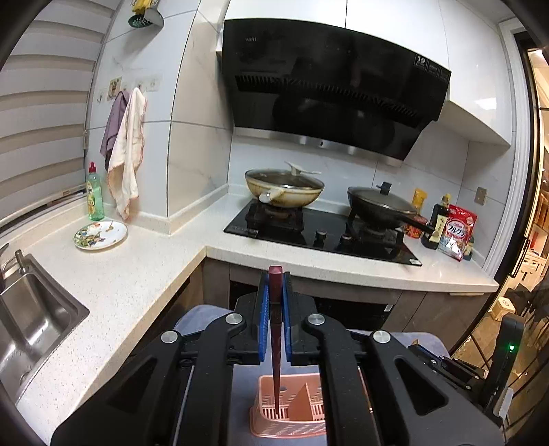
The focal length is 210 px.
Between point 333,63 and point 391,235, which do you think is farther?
point 391,235

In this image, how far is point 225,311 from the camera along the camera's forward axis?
1.502ft

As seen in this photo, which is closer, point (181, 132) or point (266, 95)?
point (181, 132)

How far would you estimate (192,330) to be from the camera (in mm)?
380

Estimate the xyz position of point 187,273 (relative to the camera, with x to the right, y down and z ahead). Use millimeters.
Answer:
(-230, 132, 506)

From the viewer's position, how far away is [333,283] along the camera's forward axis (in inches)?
24.24

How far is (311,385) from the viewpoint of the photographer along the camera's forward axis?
0.693 ft

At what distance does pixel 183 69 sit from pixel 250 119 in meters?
0.495

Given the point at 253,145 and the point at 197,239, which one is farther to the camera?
the point at 253,145

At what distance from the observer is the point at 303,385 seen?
0.688 feet

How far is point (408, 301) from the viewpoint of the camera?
619 mm

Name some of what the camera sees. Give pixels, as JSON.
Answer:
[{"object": "dark red chopstick", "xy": [275, 343]}, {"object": "pink utensil basket", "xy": [288, 425]}]

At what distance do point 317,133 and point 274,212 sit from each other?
0.436 m

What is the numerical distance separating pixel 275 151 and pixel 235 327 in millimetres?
1070

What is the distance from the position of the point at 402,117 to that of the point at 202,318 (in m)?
1.030

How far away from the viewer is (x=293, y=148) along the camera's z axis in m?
1.045

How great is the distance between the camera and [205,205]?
864mm

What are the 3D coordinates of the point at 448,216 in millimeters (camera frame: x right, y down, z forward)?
(842, -30, 768)
